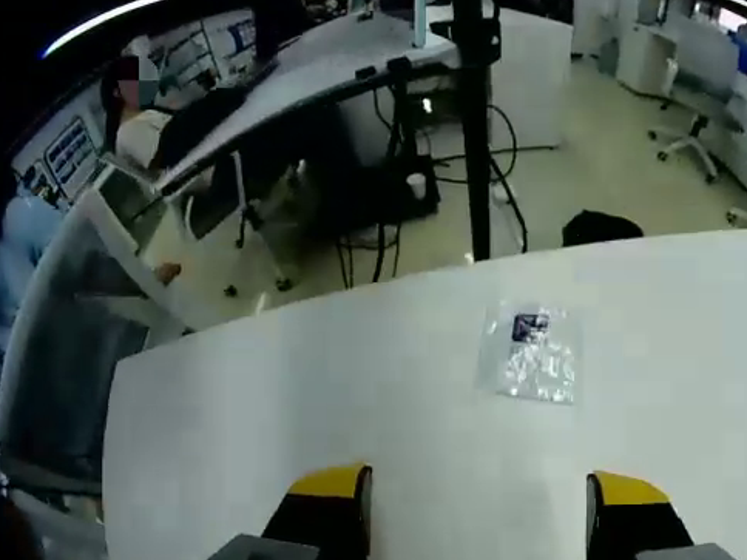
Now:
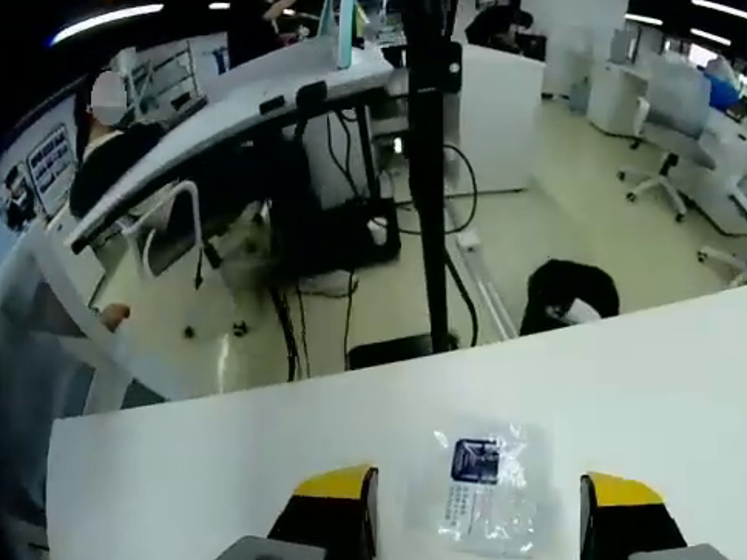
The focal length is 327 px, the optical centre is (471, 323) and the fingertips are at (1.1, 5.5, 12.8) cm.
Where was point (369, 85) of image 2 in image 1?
[437, 59]
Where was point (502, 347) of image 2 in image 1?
[533, 259]
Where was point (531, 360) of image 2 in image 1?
[559, 276]
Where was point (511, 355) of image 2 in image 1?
[542, 269]
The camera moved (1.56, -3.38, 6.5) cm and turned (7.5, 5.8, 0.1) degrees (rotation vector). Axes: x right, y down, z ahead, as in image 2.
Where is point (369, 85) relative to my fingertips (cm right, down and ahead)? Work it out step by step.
Same point in image 1: (437, 59)
Lens distortion: too large to triangulate
Depth ≈ 13.7 cm
Right of the camera ≈ -5.5 cm
Down from the camera ≈ -13.0 cm
From the fingertips = (right, down, depth) - fingertips = (-5.5, -13.0, 13.7) - (1.1, 5.5, 12.8) = (-6.6, -18.5, 0.9) cm
Between the fingers? no
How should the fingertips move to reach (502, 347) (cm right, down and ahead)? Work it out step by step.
Same point in image 1: (533, 259)
Lens distortion: too large to triangulate
Depth ≈ 18.0 cm
Right of the camera = (x - centre x) · depth / focal length = (502 - 471) · 18.0 / 327 = 1.7 cm
Down from the camera = (y - centre y) · depth / focal length = (347 - 323) · 18.0 / 327 = 1.3 cm
From the fingertips = (right, down, depth) - fingertips = (1.7, 1.3, 18.0) - (1.1, 5.5, 12.8) = (0.6, -4.2, 5.2) cm
Between the fingers? no
